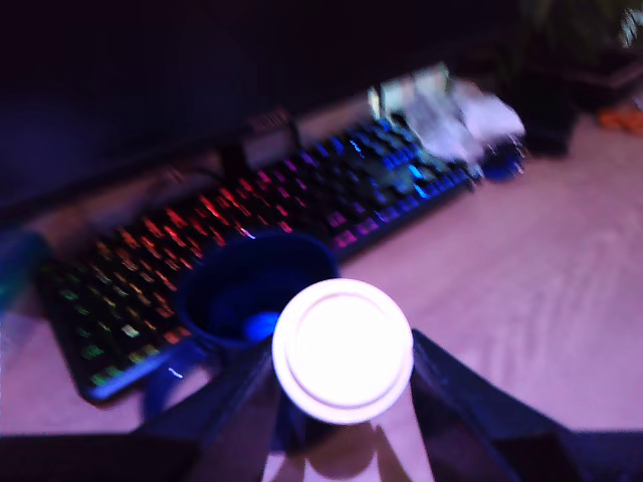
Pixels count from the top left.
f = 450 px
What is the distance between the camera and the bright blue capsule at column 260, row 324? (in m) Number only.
0.278
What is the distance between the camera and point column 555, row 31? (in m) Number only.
0.480
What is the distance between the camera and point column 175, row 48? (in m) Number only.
0.268
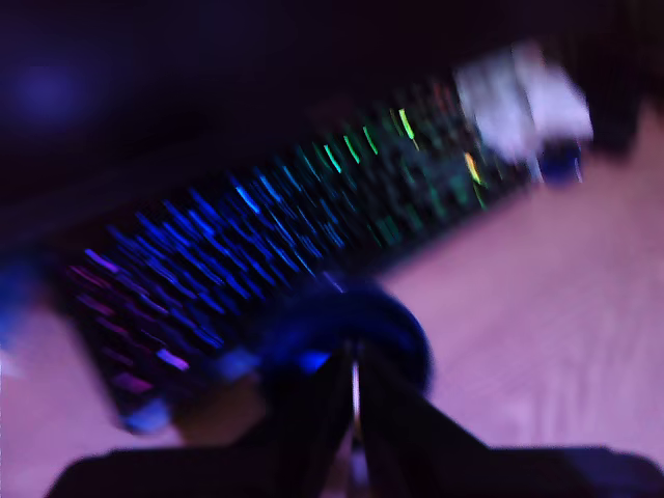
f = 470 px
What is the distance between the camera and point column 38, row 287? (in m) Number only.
0.306
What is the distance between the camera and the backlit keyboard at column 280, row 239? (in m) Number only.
0.328
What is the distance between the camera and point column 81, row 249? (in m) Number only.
0.310
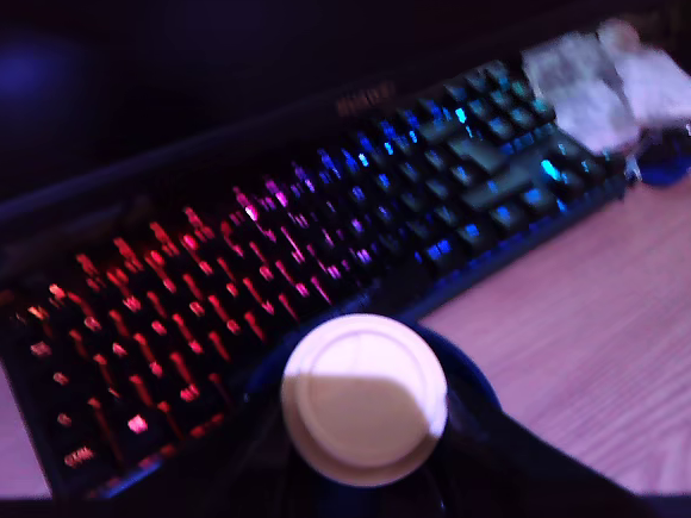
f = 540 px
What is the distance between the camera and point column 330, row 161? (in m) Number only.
0.320
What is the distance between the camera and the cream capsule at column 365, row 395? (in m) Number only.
0.114
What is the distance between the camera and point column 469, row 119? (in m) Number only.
0.347
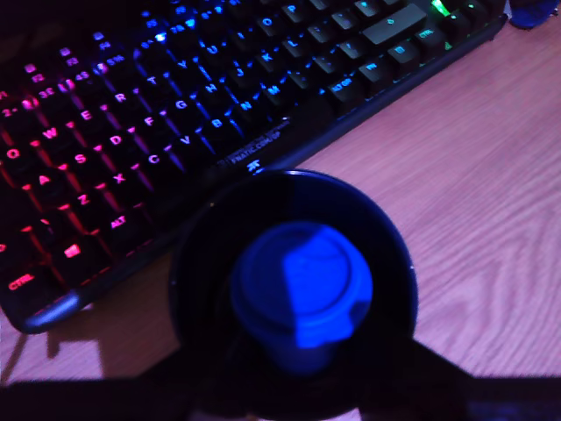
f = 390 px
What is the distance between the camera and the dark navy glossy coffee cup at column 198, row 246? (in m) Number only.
0.138
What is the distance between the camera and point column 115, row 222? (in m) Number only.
0.190
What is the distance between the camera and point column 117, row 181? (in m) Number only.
0.195
